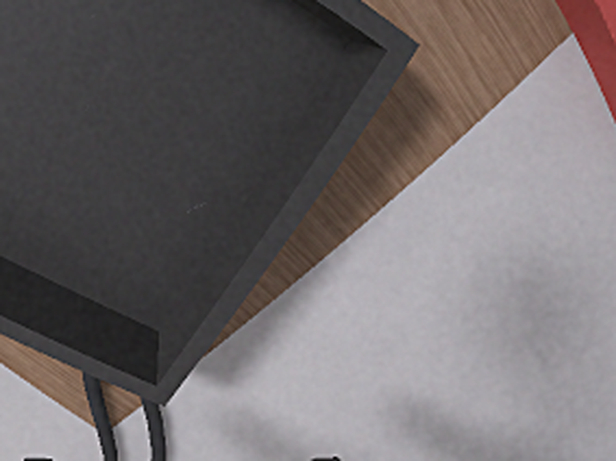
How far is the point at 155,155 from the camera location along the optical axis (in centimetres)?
15.4

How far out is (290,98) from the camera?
0.156 m

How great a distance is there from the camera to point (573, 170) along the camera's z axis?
192mm

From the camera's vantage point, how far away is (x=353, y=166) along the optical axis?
0.172 metres

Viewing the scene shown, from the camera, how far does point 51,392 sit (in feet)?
0.601

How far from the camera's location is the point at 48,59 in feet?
0.443

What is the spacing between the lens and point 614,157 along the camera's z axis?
7.65 inches

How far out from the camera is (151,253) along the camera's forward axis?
16.6cm

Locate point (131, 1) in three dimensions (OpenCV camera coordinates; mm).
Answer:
(-45, -64, 134)
